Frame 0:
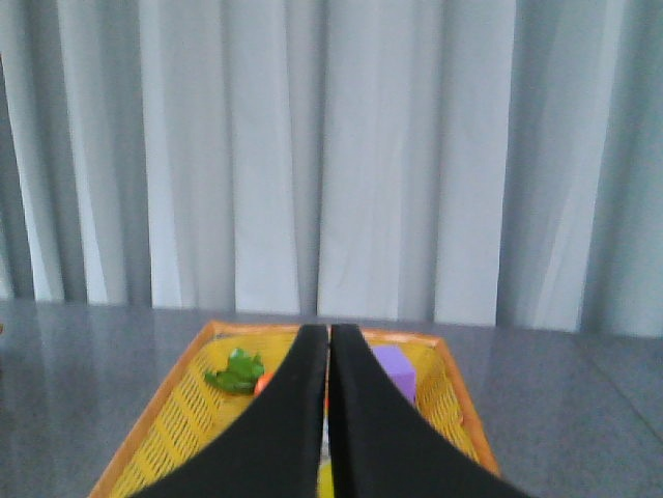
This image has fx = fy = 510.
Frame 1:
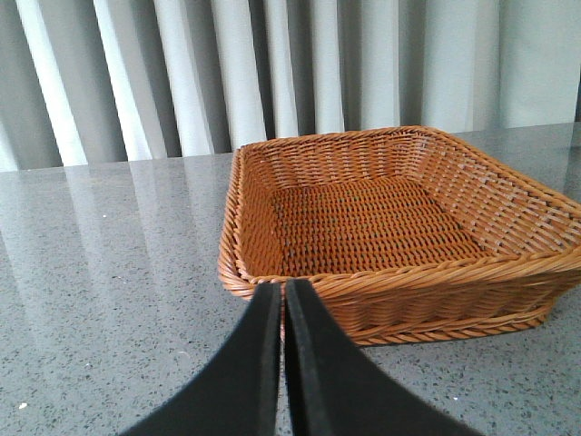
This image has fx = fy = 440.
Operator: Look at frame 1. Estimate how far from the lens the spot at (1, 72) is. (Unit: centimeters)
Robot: ~71.9 cm
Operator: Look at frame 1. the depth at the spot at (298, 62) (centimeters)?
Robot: ~73.3 cm
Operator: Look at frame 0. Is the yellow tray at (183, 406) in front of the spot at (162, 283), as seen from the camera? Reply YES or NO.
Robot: YES
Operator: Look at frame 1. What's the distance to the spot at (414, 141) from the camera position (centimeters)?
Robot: ~53.6 cm
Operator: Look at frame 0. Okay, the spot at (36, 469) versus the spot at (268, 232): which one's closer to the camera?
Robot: the spot at (36, 469)
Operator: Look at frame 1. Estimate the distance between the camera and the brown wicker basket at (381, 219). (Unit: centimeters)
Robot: ~43.2 cm
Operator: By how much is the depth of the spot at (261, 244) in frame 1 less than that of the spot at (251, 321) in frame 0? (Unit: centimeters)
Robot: 43.4 cm
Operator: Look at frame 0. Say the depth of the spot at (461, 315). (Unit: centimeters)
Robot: ~79.6 cm
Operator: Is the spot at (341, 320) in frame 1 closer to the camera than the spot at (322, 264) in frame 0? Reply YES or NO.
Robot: YES
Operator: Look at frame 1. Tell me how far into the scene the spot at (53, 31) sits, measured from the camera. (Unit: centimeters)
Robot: ~67.9 cm
